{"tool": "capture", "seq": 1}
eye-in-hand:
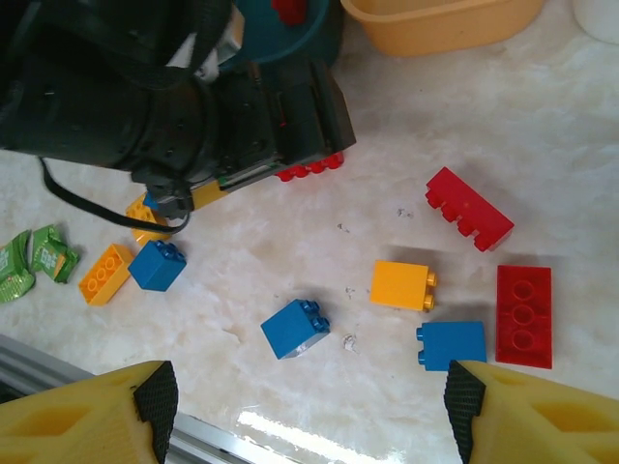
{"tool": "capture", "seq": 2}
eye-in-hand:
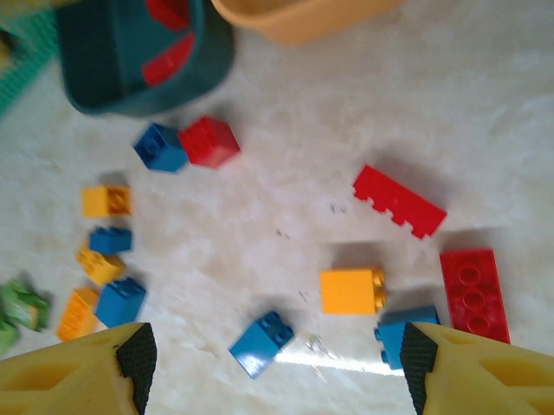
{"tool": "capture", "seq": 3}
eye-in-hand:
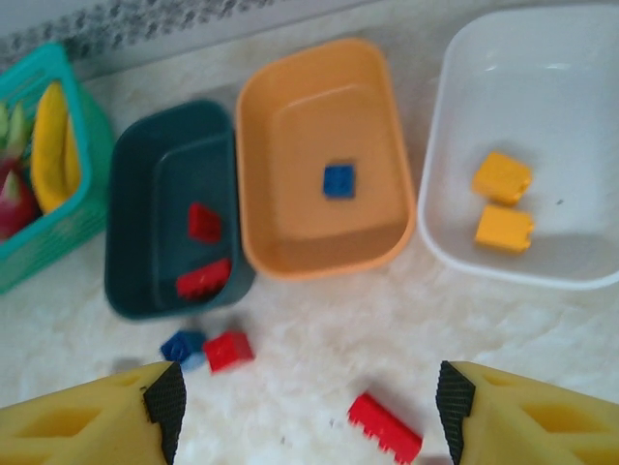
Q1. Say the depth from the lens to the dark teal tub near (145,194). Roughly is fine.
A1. ~19 in

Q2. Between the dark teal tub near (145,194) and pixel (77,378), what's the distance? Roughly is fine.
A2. ~10 in

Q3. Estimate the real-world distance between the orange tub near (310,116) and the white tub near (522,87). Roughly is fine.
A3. ~9 in

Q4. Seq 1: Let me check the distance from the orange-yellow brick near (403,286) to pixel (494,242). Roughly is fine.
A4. ~3 in

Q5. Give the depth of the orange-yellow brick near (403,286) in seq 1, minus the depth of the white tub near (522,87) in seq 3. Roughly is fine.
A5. -4 in

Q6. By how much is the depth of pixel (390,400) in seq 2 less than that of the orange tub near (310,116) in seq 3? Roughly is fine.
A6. 7 in

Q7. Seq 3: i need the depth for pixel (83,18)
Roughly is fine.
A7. ~20 in

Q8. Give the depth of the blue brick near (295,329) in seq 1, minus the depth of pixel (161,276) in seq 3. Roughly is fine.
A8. -7 in

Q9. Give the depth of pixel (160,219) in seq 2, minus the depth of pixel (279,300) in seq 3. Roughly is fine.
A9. -2 in

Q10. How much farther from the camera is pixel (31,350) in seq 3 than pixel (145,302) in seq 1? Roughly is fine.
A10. 4 in

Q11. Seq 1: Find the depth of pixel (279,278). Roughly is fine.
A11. ~14 in

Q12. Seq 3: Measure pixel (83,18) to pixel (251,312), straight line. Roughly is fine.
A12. ~18 in

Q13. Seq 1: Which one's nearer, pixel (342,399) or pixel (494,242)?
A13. Pixel (494,242)

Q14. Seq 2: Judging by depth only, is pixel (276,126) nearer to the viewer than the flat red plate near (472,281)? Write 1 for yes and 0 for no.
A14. 0

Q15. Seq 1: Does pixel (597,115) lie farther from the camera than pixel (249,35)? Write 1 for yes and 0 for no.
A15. 0

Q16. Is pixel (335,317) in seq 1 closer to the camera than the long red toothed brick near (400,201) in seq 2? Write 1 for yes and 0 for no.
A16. 0

